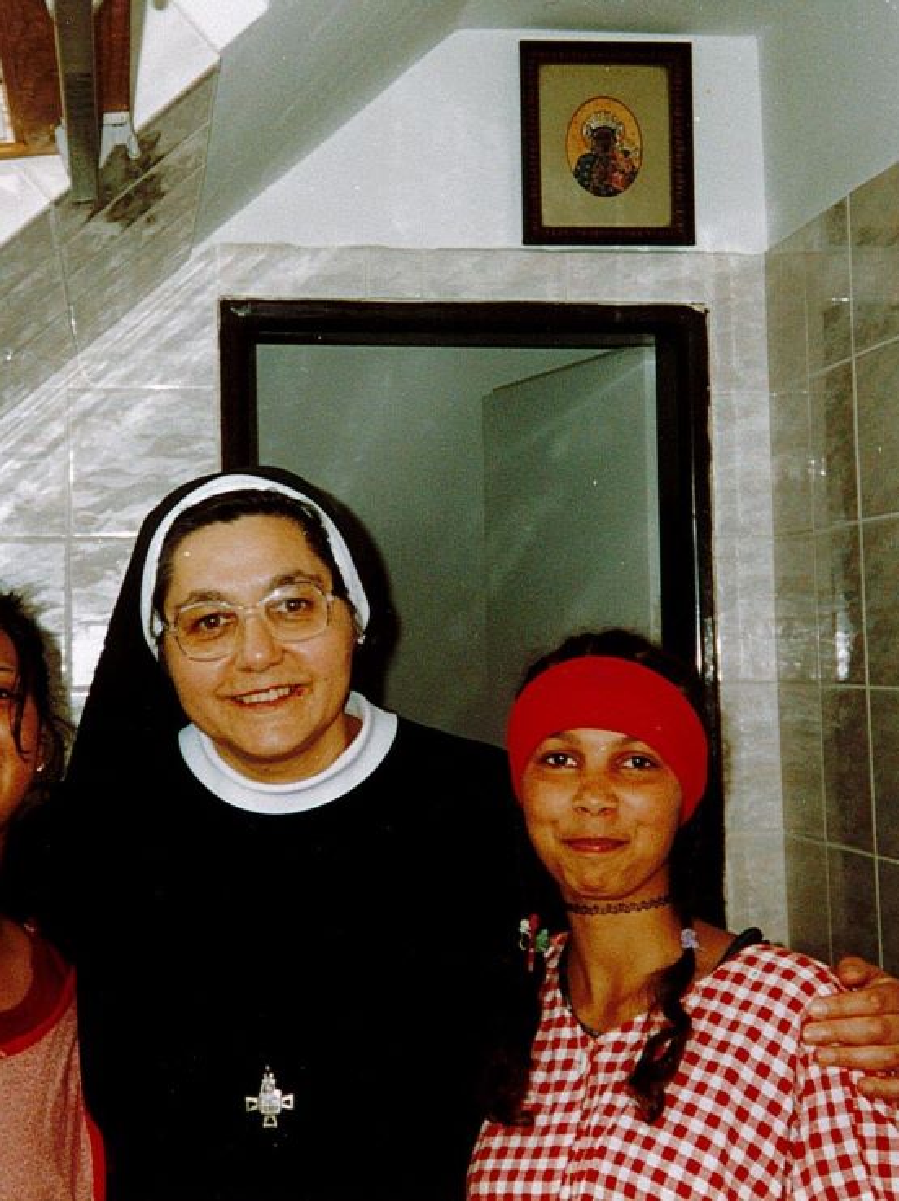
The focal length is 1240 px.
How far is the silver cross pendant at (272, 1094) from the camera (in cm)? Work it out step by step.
Edge pixels: (276, 1076), (247, 1113)
True span ≈ 4.8 cm
Apparent span = √((276 - 247)² + (1113 - 1076)²) = 47 px
Distance from the camera = focal length · true span / apparent span = 1240 · 4.8 / 47 = 126.6 cm
